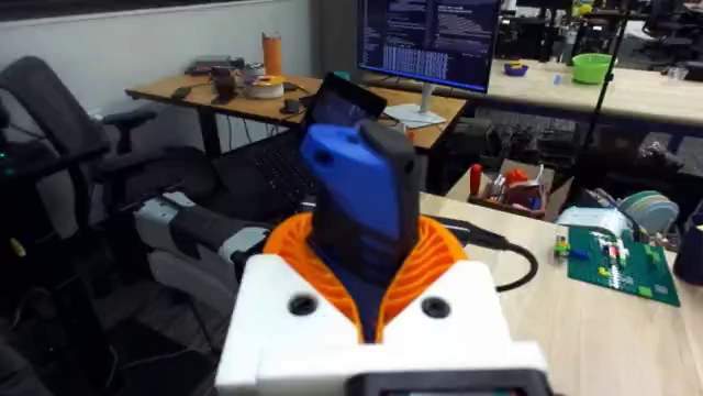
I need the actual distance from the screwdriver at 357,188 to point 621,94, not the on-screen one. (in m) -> The distance is about 2.332m.
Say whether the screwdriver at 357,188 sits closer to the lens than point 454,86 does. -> Yes
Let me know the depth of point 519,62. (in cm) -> 241.5cm from the camera.
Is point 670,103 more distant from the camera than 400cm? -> No
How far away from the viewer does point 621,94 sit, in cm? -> Point 621,94 sits about 200.8cm away.
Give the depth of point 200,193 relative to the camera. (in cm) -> Point 200,193 sits about 179.4cm away.
